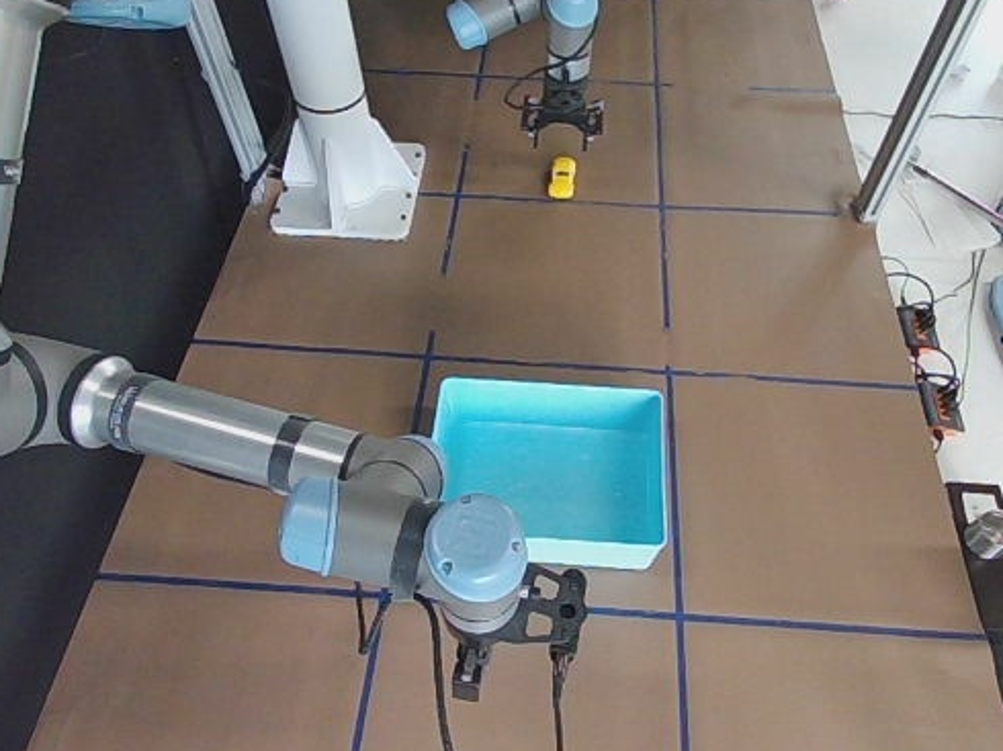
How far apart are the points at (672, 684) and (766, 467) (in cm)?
35.7
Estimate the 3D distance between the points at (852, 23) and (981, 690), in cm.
177.3
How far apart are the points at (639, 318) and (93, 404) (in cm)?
85.5
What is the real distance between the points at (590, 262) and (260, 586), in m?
0.777
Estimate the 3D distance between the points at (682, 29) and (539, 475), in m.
1.269
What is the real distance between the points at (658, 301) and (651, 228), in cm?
18.2
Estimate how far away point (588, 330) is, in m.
1.290
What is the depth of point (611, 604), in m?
1.017
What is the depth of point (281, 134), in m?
1.392
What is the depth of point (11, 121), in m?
0.581
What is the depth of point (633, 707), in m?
0.941
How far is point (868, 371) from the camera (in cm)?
123.7
